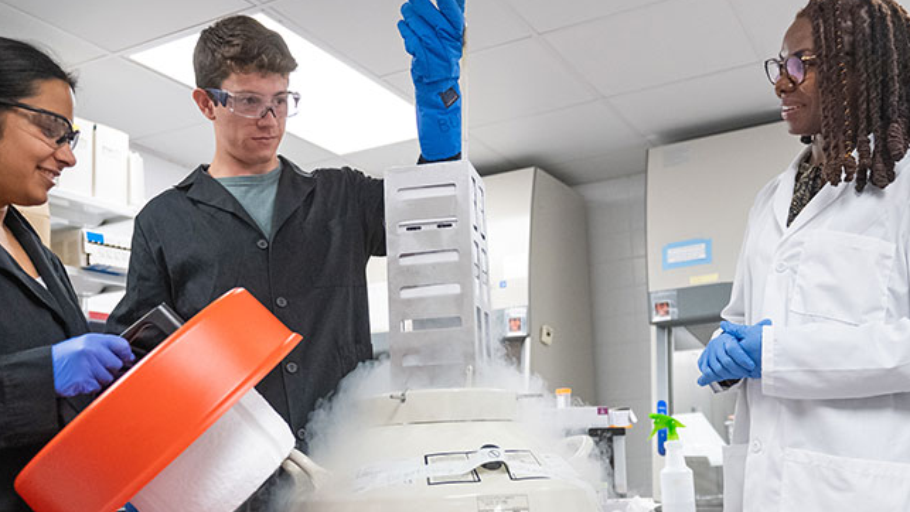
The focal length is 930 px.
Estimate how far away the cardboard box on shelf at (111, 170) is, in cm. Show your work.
Edges: (113, 128), (110, 204)
Real size ≈ 29.0 cm
Apparent size = √((113 - 110)² + (204 - 128)²) = 76 px
Depth = focal length × real size / apparent size = 930 × 29.0 / 76 = 354.9 cm
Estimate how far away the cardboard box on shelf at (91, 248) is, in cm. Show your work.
Edges: (52, 245), (130, 256)
Real size ≈ 28.9 cm
Apparent size = √((130 - 52)² + (256 - 245)²) = 79 px
Depth = focal length × real size / apparent size = 930 × 28.9 / 79 = 340.2 cm
